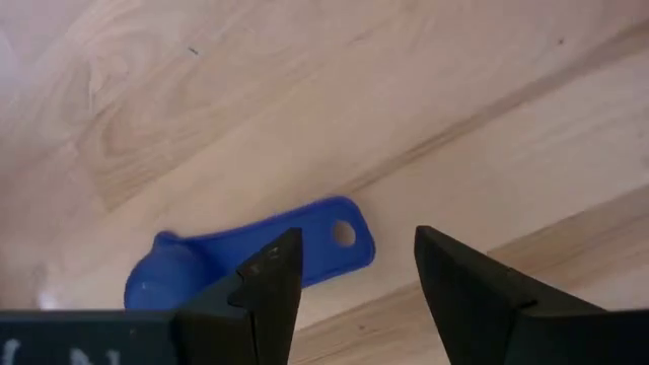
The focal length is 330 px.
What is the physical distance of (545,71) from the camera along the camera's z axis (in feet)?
0.352

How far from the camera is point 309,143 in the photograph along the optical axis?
133mm

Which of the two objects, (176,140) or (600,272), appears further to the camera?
(176,140)

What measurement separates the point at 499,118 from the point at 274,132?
0.085 meters

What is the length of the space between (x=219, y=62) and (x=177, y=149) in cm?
4.4

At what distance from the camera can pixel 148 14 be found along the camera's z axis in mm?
148

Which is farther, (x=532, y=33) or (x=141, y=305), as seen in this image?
(x=141, y=305)

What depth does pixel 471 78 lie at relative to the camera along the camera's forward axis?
11.4cm

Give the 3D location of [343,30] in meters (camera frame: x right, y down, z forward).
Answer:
(0.006, -0.059, 0.124)

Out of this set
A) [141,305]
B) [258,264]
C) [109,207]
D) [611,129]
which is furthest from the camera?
[109,207]

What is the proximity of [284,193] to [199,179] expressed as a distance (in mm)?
43

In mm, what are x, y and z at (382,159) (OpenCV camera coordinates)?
(21, -10, 126)

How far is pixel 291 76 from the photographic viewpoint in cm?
13.2

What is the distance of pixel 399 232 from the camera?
0.417 ft

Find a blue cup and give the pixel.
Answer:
(244, 258)

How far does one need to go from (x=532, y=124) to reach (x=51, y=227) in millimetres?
239

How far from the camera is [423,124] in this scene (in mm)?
120

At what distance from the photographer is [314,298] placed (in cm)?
14.1
